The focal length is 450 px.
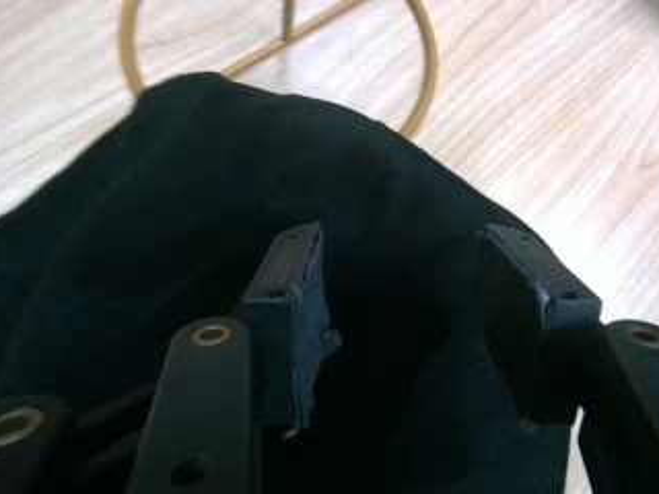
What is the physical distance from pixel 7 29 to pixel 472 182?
0.237 meters

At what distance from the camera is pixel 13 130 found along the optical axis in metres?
0.211

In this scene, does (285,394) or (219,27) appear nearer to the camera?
(285,394)

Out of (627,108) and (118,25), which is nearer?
(118,25)

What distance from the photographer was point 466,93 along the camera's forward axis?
24.3 cm

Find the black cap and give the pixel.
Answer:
[161, 227]

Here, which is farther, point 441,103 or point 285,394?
point 441,103

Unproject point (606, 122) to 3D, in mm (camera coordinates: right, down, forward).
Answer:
(162, -73, 250)

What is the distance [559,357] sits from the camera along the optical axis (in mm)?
74

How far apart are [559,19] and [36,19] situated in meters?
0.284

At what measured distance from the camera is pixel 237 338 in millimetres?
73

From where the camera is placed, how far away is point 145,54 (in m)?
0.225

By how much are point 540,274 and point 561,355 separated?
0.014m

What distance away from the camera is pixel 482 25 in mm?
254

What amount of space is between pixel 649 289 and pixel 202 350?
0.826 feet

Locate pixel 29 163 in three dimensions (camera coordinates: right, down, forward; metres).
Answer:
(-0.134, -0.037, 0.209)

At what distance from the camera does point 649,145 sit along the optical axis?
25.0cm

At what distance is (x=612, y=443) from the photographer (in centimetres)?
6.1
